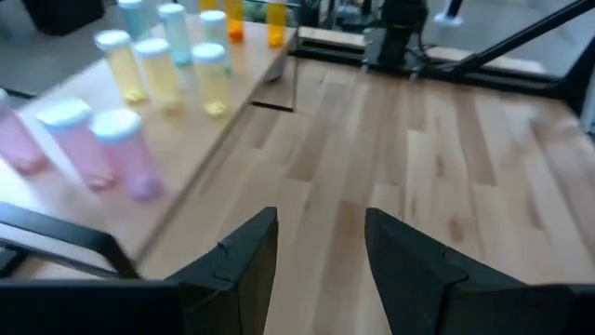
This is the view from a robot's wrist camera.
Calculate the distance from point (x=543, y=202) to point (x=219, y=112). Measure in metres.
~0.454m
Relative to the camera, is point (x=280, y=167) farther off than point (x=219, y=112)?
Yes
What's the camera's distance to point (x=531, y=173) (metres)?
~0.462m
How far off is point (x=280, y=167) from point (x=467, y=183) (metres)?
~0.277m
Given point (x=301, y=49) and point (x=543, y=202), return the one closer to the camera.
Point (x=543, y=202)
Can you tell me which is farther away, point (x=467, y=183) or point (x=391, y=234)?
Point (x=467, y=183)
